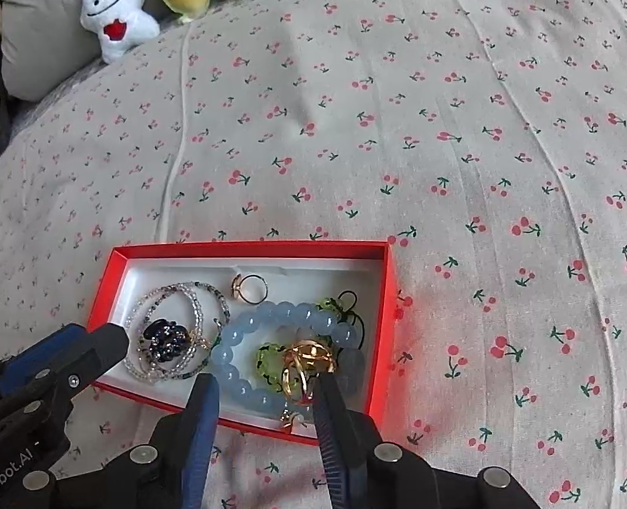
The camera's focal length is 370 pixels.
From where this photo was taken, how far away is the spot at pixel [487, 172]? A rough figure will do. Roughly 22 cm from the viewpoint.
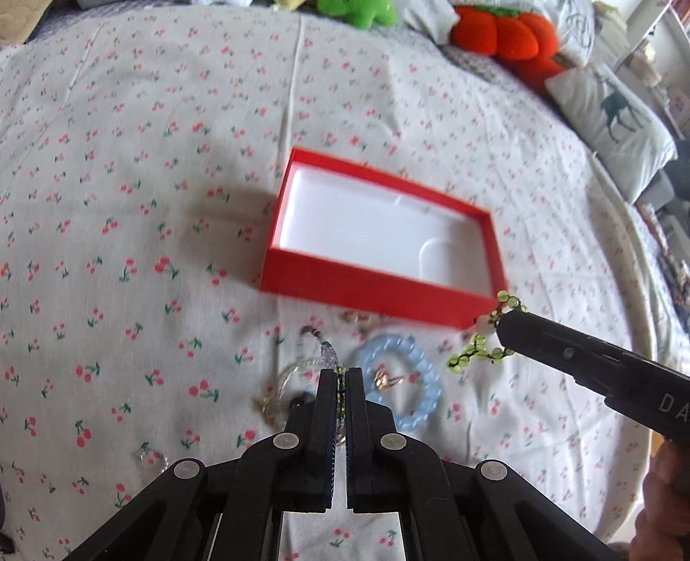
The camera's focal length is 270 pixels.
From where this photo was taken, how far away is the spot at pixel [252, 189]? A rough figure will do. Roughly 25 cm from the viewpoint.
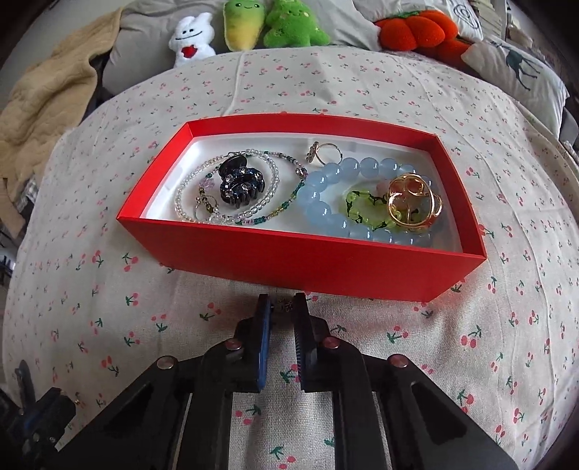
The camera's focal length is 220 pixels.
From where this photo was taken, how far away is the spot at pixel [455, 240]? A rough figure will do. Roughly 9 cm from the viewpoint.
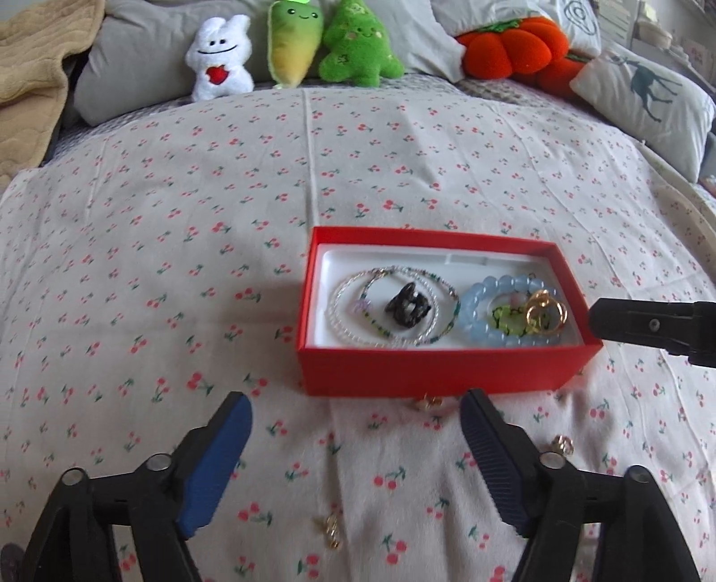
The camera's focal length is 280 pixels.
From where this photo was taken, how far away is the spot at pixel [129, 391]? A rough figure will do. Roughly 18 cm from the viewpoint.
